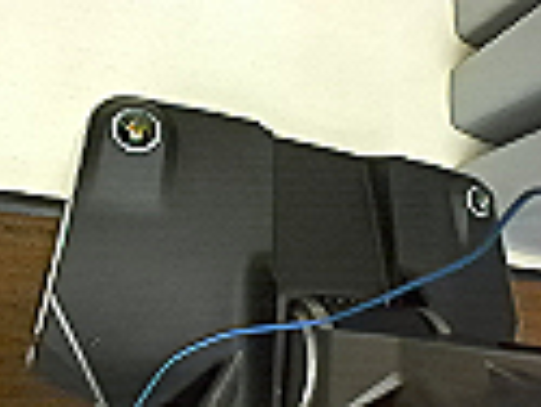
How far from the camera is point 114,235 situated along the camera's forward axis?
428 mm

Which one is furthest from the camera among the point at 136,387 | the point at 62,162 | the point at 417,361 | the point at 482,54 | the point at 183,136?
the point at 482,54

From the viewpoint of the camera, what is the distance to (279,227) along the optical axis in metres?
0.52

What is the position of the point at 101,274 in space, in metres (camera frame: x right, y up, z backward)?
(-0.171, -0.073, -0.411)

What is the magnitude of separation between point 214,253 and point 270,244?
0.223ft

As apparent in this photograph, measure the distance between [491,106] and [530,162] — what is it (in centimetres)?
21.3

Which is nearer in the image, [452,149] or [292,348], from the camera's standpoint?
[292,348]

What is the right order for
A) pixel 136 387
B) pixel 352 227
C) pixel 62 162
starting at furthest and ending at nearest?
pixel 62 162
pixel 352 227
pixel 136 387

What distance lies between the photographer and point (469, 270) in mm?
594

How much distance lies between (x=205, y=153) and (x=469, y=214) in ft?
1.44

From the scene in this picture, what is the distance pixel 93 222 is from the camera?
0.42 meters

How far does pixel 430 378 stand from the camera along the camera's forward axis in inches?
10.93

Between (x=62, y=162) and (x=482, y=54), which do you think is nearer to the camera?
(x=62, y=162)

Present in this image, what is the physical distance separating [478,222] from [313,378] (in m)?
0.43

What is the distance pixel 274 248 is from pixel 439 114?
0.76 metres

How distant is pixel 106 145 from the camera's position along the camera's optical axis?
449 mm

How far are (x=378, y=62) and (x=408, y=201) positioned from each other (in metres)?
0.54

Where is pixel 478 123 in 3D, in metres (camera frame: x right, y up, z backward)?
(0.507, 0.196, -0.931)

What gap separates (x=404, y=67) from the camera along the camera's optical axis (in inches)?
40.27

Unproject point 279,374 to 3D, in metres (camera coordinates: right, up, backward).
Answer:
(0.009, -0.173, -0.398)

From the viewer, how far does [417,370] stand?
0.968 feet

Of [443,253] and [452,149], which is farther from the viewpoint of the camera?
[452,149]

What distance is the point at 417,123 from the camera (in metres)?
1.01
